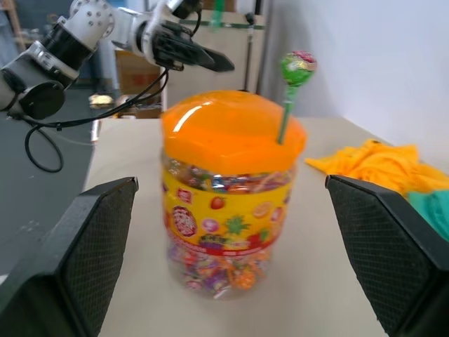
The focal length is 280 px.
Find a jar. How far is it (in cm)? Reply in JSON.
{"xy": [228, 175], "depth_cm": 23.1}
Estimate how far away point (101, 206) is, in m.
0.070
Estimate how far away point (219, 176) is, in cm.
23.4
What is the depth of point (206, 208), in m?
0.250
